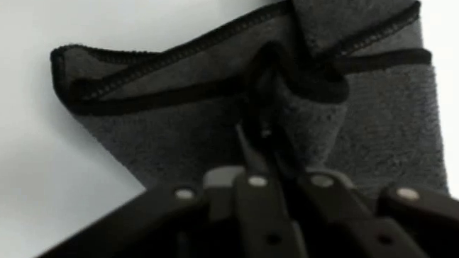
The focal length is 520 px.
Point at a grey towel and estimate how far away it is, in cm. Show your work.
Pixel: (155, 101)
Endpoints: (53, 75), (419, 24)
Span in pixels = sqrt((419 - 53)^2 + (75 - 24)^2) = 370 px
Actual span: about 14.0 cm
Depth = focal length * actual span / span in pixels = 520 * 14.0 / 370 = 19.7 cm
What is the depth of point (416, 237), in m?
0.113
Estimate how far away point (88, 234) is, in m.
0.106
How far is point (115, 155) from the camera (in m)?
0.207
